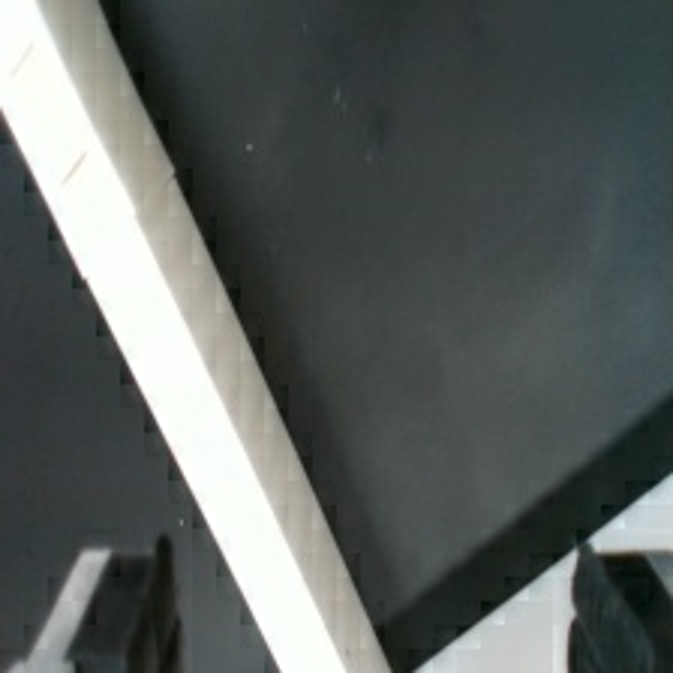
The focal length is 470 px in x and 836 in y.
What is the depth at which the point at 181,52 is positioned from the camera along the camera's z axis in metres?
0.154

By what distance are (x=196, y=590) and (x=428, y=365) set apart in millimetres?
113

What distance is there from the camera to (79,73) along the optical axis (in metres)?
0.133

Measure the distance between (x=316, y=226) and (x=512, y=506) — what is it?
0.098 metres

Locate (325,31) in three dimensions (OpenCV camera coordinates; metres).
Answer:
(-0.005, -0.053, 0.150)

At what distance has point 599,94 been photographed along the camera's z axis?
0.493ft

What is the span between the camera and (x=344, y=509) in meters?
0.190

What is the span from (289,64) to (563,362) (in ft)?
0.368

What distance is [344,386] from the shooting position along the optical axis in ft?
0.584

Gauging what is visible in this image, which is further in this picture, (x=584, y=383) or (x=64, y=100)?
(x=584, y=383)

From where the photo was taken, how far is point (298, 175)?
16.1 centimetres

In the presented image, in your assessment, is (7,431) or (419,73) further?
(7,431)

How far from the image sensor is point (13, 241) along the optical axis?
17.2 centimetres

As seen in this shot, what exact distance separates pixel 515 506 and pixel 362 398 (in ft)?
0.214

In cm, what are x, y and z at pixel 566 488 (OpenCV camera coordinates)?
(8.6, 3.4, 18.3)

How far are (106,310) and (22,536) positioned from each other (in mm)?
102

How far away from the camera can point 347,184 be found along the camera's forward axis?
0.161 metres

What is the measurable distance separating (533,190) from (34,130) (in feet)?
0.497

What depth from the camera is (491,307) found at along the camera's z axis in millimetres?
168

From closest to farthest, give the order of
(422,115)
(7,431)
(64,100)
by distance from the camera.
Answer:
1. (64,100)
2. (422,115)
3. (7,431)

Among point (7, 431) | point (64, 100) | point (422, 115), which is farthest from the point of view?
point (7, 431)

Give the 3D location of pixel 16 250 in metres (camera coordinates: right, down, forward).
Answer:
(-0.118, -0.016, 0.172)
